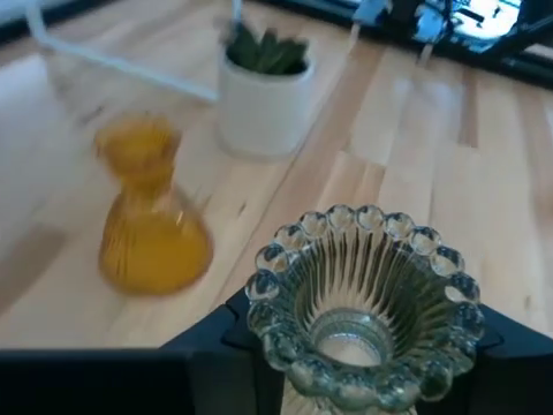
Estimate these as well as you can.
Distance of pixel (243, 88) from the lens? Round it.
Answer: Approximately 29 cm.
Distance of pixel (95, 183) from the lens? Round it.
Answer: Approximately 29 cm.
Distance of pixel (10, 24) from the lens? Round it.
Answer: Approximately 43 cm.
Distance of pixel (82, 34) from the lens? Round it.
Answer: Approximately 46 cm.
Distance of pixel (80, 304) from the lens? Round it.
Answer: Approximately 22 cm.
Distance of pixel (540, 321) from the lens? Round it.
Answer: Approximately 25 cm.
